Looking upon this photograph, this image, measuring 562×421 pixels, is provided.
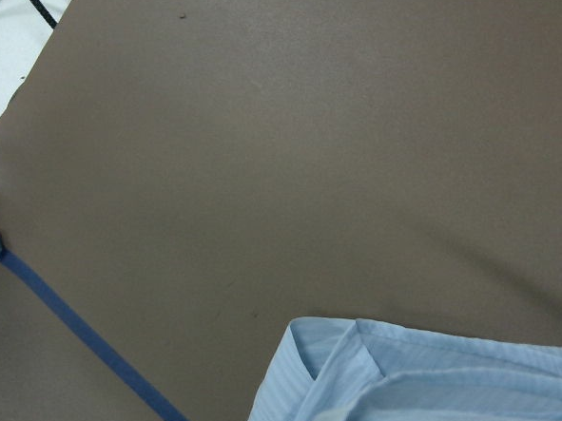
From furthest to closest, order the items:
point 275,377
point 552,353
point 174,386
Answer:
point 174,386, point 275,377, point 552,353

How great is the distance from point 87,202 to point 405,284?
190 millimetres

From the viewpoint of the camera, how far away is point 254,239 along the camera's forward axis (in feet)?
0.77

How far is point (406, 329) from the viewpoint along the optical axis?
8.17 inches

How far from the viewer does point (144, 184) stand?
0.26 metres

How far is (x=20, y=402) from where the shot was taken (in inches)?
10.52

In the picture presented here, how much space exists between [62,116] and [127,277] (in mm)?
112

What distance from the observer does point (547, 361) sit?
0.622 feet

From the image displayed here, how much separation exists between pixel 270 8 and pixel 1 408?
0.955 ft

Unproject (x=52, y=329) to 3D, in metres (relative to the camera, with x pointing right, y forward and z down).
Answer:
(-0.139, 0.265, 0.072)

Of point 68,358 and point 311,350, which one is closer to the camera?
point 311,350

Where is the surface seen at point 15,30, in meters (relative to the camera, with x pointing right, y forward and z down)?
(-0.259, 0.427, -0.176)

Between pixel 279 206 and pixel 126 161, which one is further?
pixel 126 161

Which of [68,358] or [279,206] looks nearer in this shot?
[279,206]

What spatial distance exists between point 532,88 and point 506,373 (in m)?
0.13

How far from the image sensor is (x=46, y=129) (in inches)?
10.96

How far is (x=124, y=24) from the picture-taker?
0.884 ft

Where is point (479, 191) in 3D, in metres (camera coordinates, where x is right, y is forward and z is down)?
(0.092, 0.204, -0.009)

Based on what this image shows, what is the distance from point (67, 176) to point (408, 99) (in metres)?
0.20

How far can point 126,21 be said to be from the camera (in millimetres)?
269

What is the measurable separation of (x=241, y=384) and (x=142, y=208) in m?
0.11

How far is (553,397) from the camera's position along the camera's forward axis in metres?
0.19

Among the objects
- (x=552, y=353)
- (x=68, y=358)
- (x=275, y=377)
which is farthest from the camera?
(x=68, y=358)
